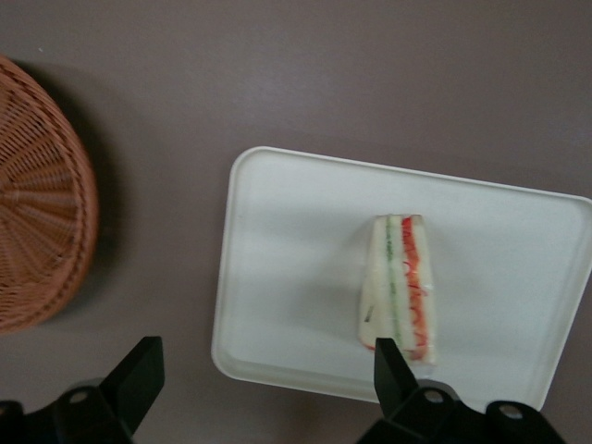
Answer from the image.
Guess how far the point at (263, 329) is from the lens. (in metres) around 0.408 m
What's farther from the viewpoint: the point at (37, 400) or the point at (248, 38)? the point at (37, 400)
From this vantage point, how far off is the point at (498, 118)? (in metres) around 0.344 m
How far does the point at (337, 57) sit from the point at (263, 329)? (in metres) around 0.297 m
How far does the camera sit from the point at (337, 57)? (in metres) around 0.341 m
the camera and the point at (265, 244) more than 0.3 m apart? yep
